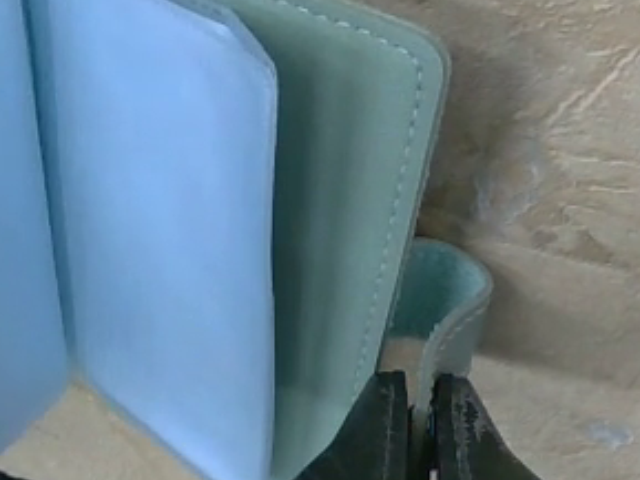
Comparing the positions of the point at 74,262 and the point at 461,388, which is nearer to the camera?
the point at 461,388

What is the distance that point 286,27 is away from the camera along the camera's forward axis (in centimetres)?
12.2

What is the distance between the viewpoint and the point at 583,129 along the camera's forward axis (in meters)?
0.130

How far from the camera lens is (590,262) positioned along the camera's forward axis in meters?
0.140

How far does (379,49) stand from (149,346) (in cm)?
7.2

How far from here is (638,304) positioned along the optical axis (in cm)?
14.0

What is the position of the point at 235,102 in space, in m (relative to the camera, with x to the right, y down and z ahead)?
(-0.011, -0.018, 0.120)

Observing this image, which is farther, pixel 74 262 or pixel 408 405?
pixel 74 262

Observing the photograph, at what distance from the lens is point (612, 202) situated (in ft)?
0.437

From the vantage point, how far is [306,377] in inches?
5.88

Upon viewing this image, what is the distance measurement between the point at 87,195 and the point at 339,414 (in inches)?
2.22

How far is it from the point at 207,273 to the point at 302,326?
18 mm

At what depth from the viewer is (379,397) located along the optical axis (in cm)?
12.9

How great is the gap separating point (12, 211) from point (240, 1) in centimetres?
5.8

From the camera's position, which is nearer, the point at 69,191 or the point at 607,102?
the point at 607,102

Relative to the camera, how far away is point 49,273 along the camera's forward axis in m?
0.167

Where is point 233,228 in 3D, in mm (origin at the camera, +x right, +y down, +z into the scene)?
(-12, -1, 131)

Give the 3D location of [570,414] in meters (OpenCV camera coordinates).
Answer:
(0.046, 0.032, 0.156)

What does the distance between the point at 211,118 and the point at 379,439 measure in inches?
1.95

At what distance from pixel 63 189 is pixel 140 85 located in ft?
0.109

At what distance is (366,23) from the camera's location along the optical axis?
0.117m
